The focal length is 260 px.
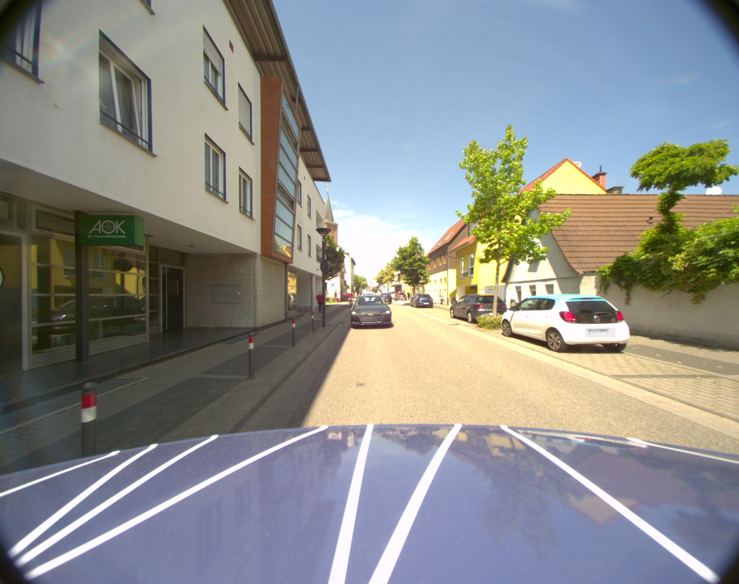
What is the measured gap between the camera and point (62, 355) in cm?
507

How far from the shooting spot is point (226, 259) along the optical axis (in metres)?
9.73

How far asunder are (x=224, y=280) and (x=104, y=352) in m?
4.43

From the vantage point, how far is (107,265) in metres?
6.80

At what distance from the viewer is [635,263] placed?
8579mm

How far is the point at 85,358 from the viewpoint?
5.07m

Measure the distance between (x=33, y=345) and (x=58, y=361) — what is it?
442mm

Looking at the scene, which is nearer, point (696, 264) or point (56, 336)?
point (56, 336)

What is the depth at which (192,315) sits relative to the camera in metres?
9.76

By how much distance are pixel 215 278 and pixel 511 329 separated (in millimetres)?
10688

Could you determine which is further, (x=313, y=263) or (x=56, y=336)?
(x=313, y=263)

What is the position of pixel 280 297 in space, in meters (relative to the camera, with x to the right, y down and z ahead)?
(-4.32, 0.12, 12.40)

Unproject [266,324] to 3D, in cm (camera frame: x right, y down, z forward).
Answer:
(-431, 123, 1069)

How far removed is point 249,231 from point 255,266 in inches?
50.4

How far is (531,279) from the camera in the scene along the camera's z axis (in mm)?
14619

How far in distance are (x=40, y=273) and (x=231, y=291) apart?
17.3 ft

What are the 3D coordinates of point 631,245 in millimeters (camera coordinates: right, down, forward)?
(12123, -2284, 12085)

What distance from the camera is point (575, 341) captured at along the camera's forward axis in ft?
20.1

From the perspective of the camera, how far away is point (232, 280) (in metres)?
9.70

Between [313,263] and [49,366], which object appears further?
[313,263]

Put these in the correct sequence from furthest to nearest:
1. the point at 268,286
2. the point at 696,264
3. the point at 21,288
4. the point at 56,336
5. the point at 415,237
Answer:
the point at 415,237 > the point at 268,286 > the point at 696,264 > the point at 56,336 > the point at 21,288

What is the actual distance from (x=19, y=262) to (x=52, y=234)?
2.31 metres

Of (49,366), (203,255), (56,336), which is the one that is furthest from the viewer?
(203,255)
